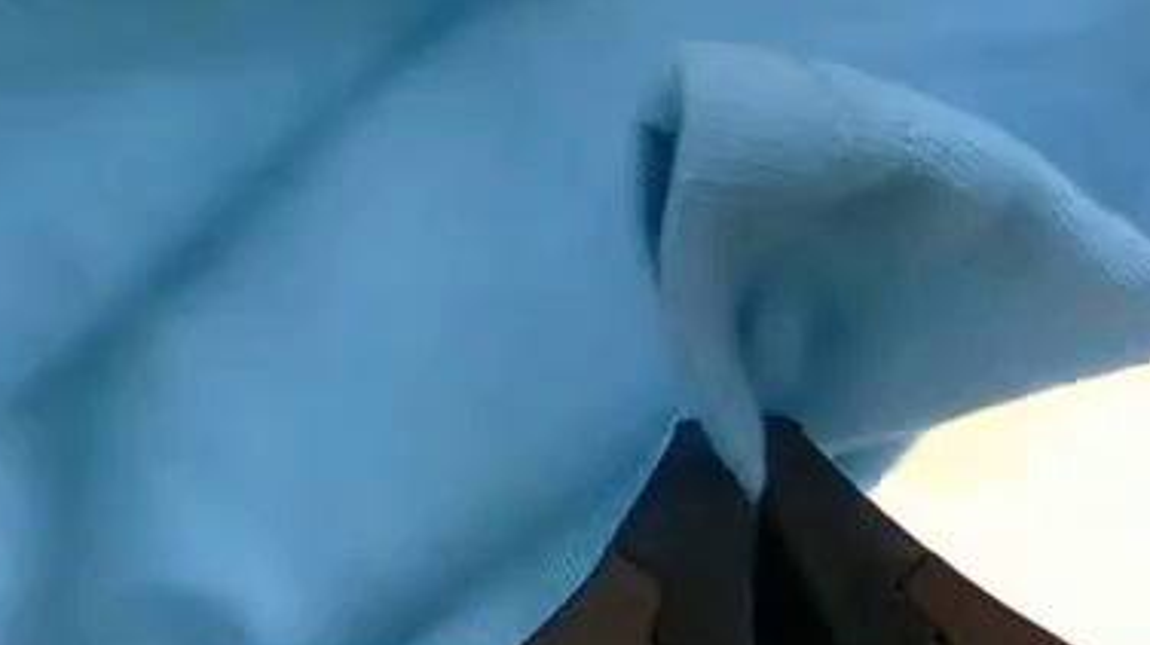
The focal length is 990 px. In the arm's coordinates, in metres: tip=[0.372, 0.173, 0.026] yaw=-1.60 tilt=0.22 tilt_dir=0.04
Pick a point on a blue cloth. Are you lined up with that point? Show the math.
Blue cloth: at (334, 123)
Where the gripper would land: (724, 432)
Error right in the picture: about -0.049 m
Error up in the picture: about 0.038 m
Picture right, in the arm's axes = (cos(yaw), sin(yaw)) = (cos(-1.60), sin(-1.60)) = (-0.029, -1.000)
Picture up, in the arm's axes = (-sin(yaw), cos(yaw)) = (1.000, -0.029)
Move = error right * picture right + error up * picture up = -0.049 * (-0.029, -1.000) + 0.038 * (1.000, -0.029) = (0.039, 0.048) m
Target = tip + move = (0.372, 0.173) + (0.039, 0.048) = (0.411, 0.221) m
Length of the move = sqrt(0.039^2 + 0.048^2) = 0.062 m
Lined up (within 0.02 m)? 0.062 >= 0.02, so no
